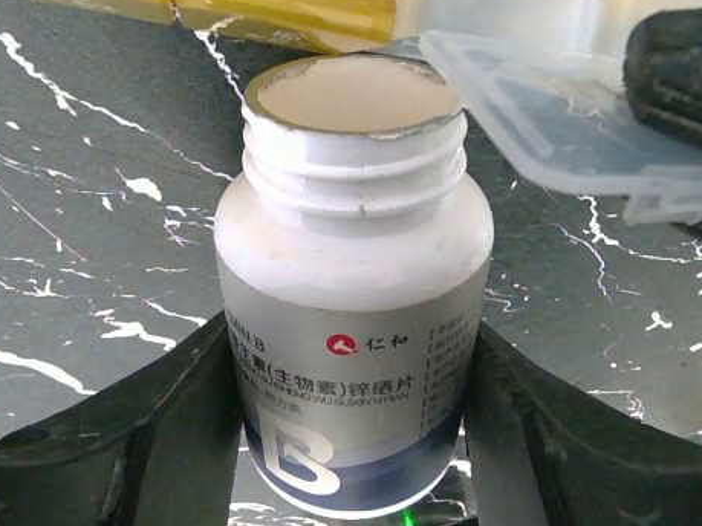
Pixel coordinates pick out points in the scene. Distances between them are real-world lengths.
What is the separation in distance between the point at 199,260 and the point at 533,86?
0.397ft

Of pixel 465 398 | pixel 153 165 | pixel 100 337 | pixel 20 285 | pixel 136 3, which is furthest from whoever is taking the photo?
pixel 100 337

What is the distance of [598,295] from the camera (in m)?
0.202

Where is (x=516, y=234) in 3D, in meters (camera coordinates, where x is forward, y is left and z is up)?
(0.173, -0.048, 0.008)

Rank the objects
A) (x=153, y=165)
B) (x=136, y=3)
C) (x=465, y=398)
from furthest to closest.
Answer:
1. (x=153, y=165)
2. (x=465, y=398)
3. (x=136, y=3)

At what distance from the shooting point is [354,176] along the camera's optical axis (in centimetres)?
8.5

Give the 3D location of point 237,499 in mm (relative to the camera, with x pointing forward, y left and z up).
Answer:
(113, 21, -44)

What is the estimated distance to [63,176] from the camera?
5.47 inches

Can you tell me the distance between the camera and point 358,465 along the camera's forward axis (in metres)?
0.116

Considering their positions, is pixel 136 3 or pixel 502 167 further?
pixel 502 167

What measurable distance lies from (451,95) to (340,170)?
0.076ft

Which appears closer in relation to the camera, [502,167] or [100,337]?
[502,167]

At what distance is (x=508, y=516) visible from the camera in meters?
0.077

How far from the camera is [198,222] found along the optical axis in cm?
15.5

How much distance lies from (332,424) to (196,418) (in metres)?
0.031

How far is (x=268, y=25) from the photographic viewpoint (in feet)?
0.267

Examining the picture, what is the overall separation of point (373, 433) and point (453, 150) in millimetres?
53

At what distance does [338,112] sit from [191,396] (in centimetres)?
4.7

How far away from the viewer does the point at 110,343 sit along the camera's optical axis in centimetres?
19.3

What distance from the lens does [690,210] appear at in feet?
0.174

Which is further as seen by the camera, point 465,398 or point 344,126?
point 465,398

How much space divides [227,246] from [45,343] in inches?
4.75

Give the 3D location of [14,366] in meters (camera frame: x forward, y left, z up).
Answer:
(0.198, 0.110, -0.034)
